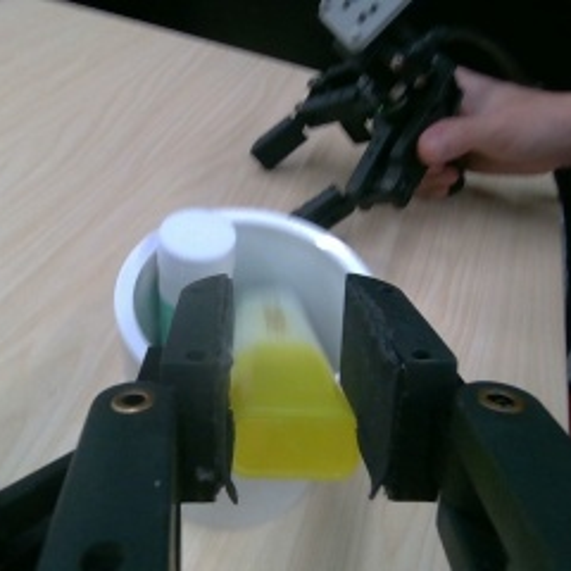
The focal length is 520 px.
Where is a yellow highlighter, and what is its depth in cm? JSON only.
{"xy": [296, 427], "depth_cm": 8.8}
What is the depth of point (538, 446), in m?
0.061
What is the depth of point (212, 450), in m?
0.075
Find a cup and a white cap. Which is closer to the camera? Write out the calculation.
Cup: at (289, 255), depth ≈ 19.7 cm
White cap: at (198, 236), depth ≈ 16.7 cm
Compare the depths: 16.7 < 19.7
Closer: white cap
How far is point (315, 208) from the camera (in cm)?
30.9
